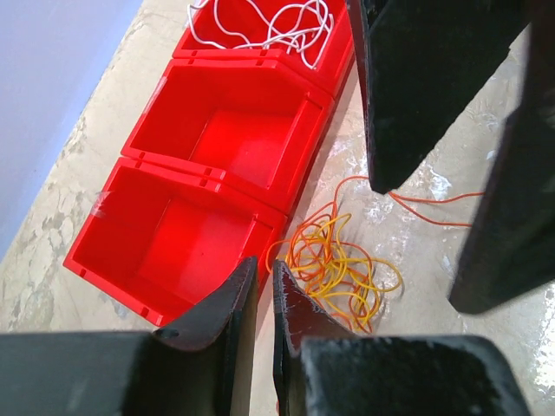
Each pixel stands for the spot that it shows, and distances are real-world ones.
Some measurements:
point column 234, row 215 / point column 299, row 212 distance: 2.7 in
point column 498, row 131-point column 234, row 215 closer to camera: point column 498, row 131
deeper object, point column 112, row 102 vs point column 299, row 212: point column 112, row 102
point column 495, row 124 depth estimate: 10.9 in
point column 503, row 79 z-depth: 11.3 in
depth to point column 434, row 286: 10.1 in
